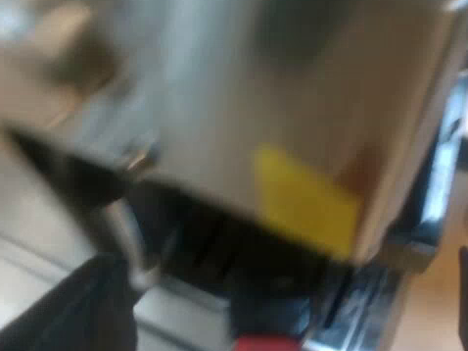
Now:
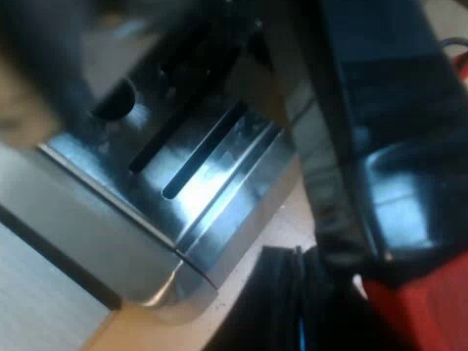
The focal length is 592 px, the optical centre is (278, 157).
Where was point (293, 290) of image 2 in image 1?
on the gripper
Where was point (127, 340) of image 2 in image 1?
out of view
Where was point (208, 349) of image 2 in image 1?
on the gripper
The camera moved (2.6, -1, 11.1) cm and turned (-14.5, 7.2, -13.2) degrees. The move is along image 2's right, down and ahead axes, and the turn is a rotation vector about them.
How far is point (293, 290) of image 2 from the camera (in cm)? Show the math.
In image 1: it moves with the camera, so can't triangulate
Estimated depth: about 9.9 cm
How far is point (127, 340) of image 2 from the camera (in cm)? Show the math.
In image 1: out of view, so can't triangulate
Estimated depth: about 25.3 cm
